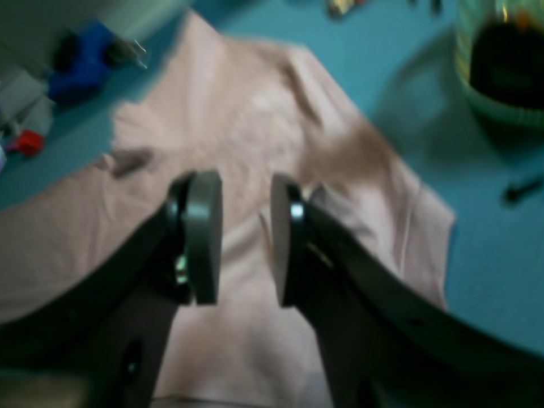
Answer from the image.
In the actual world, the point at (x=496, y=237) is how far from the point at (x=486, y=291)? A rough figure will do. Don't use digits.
One inch.
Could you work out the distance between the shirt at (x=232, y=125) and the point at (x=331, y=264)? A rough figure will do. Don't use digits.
Nine inches.
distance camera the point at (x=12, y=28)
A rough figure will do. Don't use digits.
Seventeen inches.
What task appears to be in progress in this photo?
The gripper appears to be handling or arranging a pale pinkish piece of fabric.
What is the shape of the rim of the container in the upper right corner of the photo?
Round, curved rim
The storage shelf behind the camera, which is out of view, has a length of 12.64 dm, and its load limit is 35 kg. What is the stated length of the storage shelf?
The stated length of the storage shelf is 12.64 dm.
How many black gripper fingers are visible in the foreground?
Two black gripper fingers are visible in the foreground.
